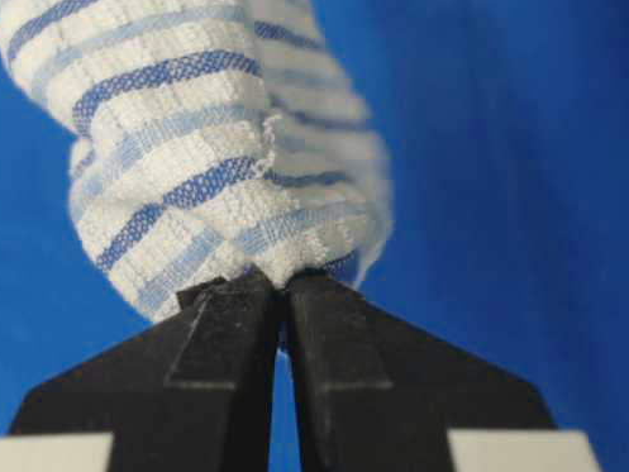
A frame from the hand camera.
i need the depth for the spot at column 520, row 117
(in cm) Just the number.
42.6

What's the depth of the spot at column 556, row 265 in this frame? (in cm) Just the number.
39.6

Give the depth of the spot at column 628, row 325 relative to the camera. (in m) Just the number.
0.389

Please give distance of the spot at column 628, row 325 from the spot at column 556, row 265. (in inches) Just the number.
1.7

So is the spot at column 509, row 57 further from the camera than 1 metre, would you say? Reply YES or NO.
NO

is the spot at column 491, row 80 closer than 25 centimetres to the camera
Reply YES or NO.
NO

